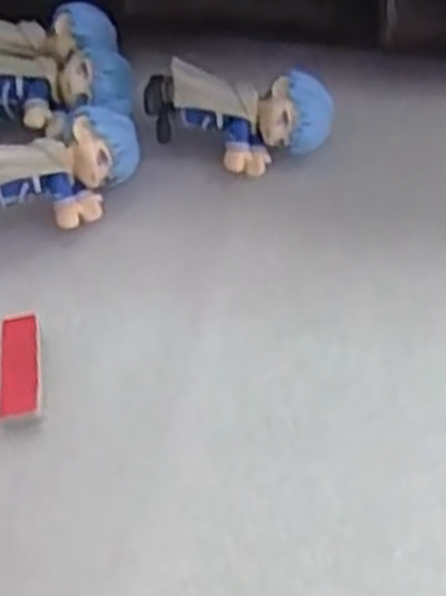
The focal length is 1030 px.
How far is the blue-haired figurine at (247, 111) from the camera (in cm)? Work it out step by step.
Endpoints: (144, 109), (330, 129)
Real span ≈ 6.5 cm
Span in pixels = √((330 − 144)² + (129 − 109)²) = 187 px
Depth = focal length × real span / span in pixels = 1030 × 6.5 / 187 = 35.8 cm
